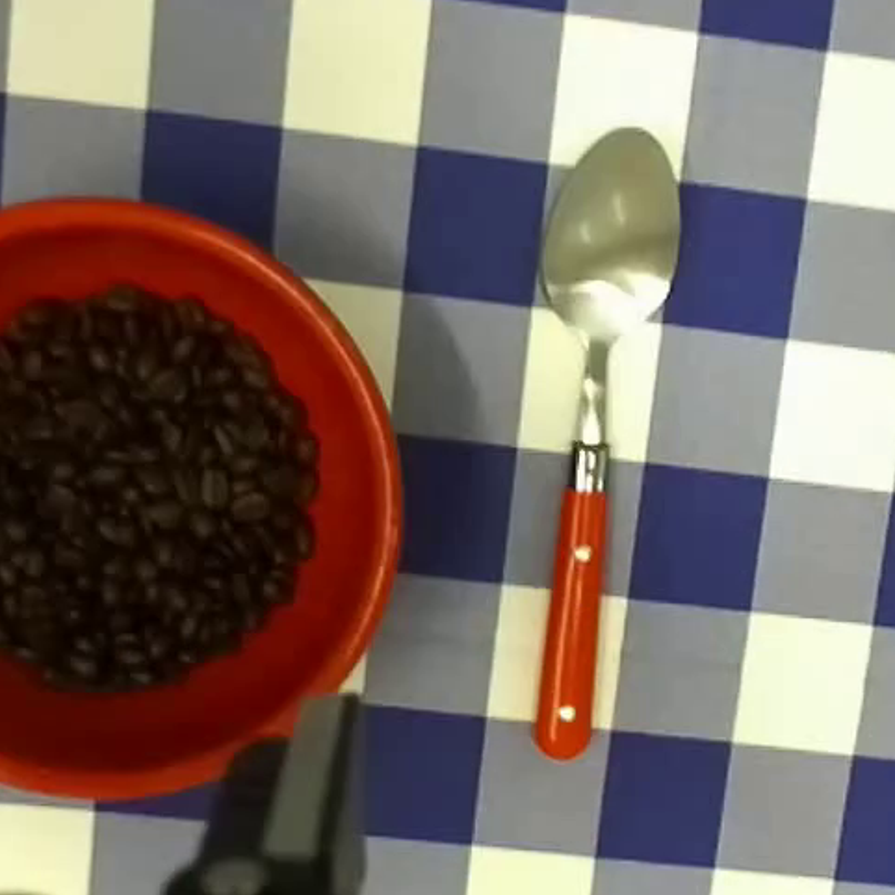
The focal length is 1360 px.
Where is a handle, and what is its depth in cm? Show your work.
Position in the image: (574, 613)
Edge pixels: (560, 759), (585, 444)
Size in pixels = √((585 - 560)² + (759 - 444)²) = 316 px
True size ≈ 9.8 cm
Depth = focal length × true size / size in pixels = 1360 × 9.8 / 316 = 42.2 cm
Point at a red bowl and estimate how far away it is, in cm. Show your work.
Position in the image: (138, 743)
Edge pixels: (93, 201), (93, 797)
Size in pixels = 797 - 201 = 596 px
True size ≈ 15.9 cm
Depth = focal length × true size / size in pixels = 1360 × 15.9 / 596 = 36.3 cm
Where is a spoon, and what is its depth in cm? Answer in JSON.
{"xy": [608, 260], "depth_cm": 40.3}
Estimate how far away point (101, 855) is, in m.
0.433
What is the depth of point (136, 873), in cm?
43.5
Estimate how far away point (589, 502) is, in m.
0.415
